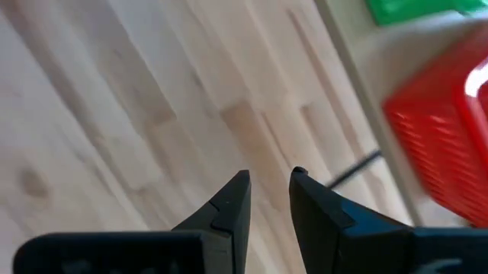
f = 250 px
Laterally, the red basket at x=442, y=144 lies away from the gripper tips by 9.9 centimetres right.
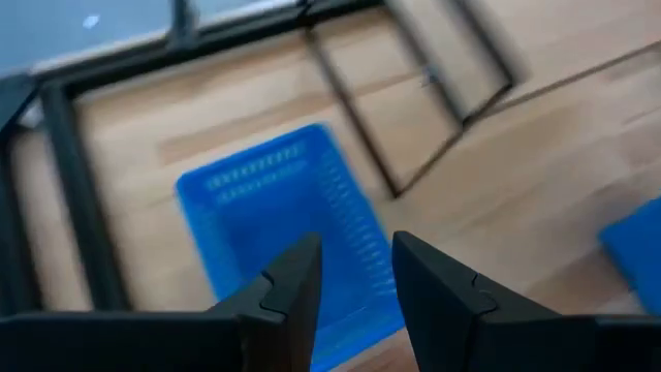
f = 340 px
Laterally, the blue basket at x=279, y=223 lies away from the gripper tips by 5.5 centimetres left.
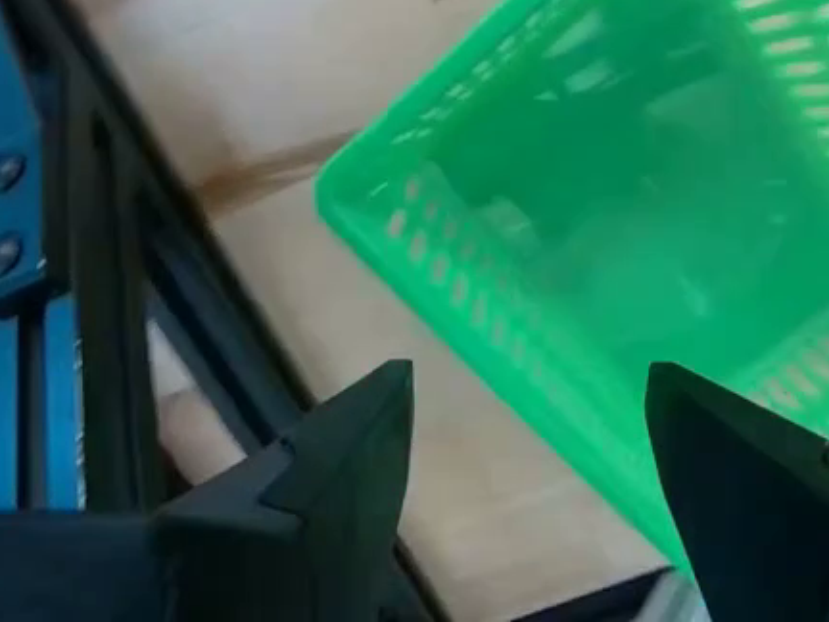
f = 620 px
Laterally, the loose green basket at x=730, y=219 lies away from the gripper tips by 6.3 centimetres right.
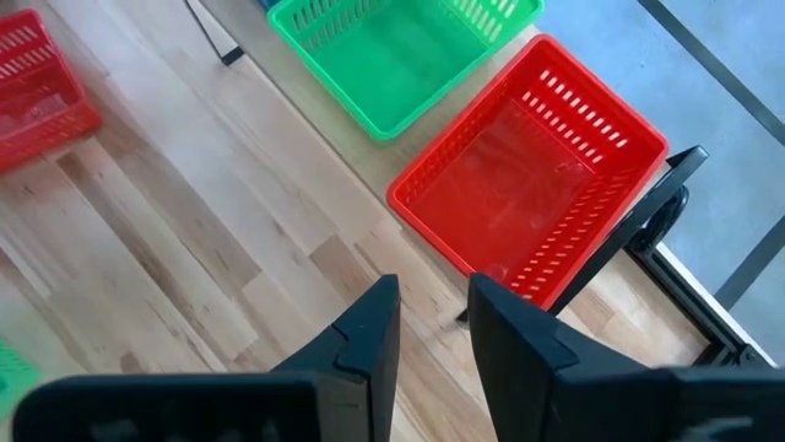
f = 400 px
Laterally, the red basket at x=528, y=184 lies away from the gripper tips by 8.8 centimetres right.
